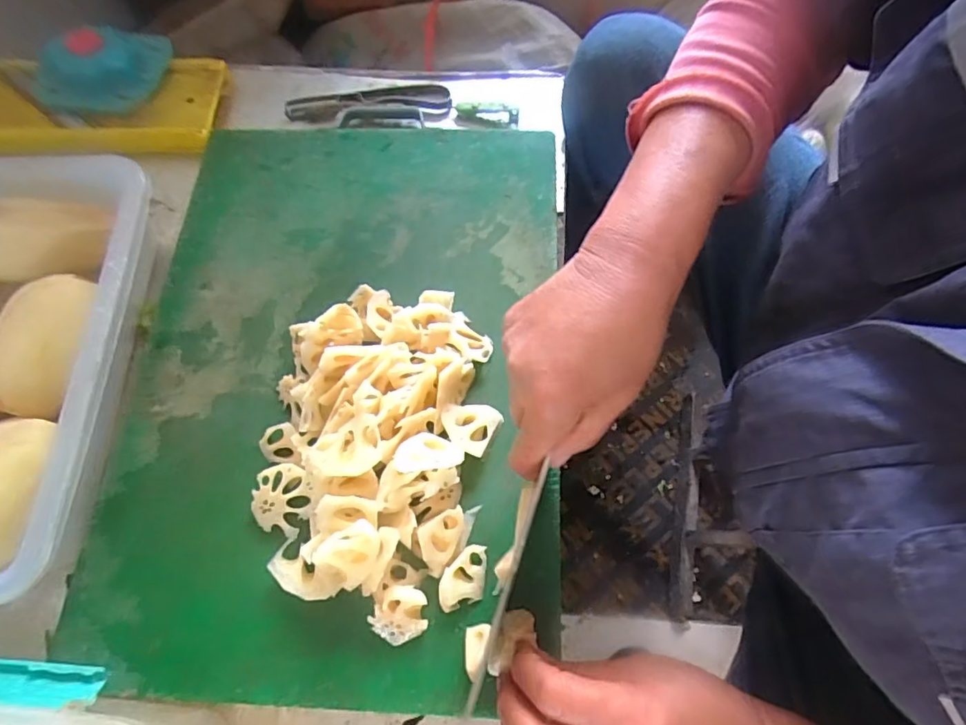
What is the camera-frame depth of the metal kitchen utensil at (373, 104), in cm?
53.0
